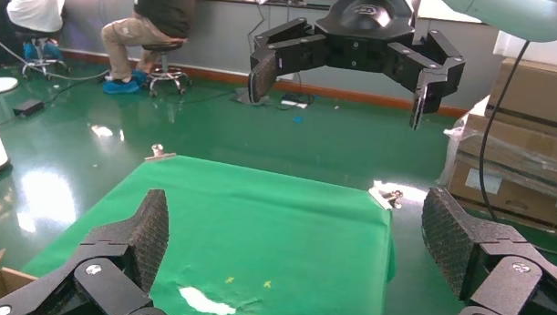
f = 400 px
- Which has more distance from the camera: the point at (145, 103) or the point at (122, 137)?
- the point at (145, 103)
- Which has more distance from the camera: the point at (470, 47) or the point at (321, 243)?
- the point at (470, 47)
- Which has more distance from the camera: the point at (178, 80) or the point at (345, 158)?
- the point at (178, 80)
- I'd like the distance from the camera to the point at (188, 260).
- 0.68m
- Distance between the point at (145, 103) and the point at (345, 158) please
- 1.67m
